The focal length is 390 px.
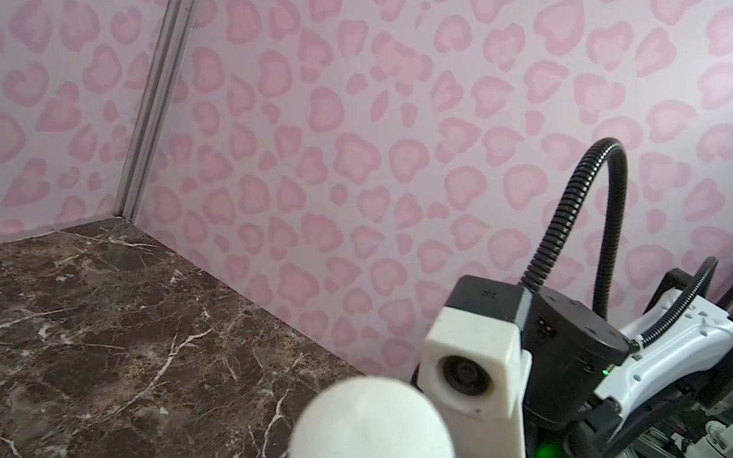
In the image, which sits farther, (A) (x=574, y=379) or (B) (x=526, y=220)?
(B) (x=526, y=220)

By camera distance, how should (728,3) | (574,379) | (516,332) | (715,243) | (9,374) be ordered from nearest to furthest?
(516,332) → (574,379) → (9,374) → (728,3) → (715,243)

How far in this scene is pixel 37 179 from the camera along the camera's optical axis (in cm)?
60.8

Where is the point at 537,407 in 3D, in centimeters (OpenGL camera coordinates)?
(9.7, -9.6, -21.5)

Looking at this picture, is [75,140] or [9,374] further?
[75,140]

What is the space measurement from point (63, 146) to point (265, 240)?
0.347m

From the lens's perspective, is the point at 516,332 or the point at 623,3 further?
the point at 623,3

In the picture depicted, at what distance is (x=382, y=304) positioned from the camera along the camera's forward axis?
0.756 metres

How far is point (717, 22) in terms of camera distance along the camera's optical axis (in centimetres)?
58.9

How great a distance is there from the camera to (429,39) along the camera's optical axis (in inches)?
26.19

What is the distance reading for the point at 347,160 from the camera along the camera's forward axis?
0.721 meters

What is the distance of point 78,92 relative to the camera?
0.611 meters

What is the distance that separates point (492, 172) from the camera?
68.0 centimetres

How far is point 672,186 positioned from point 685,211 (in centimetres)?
4.4

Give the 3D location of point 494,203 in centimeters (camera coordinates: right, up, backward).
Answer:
(22.3, 3.8, -68.8)

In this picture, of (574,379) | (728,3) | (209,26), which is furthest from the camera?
(209,26)

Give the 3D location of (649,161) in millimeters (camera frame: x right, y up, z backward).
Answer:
(447, 97, -632)

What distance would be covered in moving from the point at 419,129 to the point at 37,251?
61.8 centimetres

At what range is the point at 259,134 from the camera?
74.3 cm

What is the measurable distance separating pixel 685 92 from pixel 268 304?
788mm

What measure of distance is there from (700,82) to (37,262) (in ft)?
3.282

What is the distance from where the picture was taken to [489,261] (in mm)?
705

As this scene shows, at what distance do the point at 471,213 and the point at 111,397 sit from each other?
0.583 metres
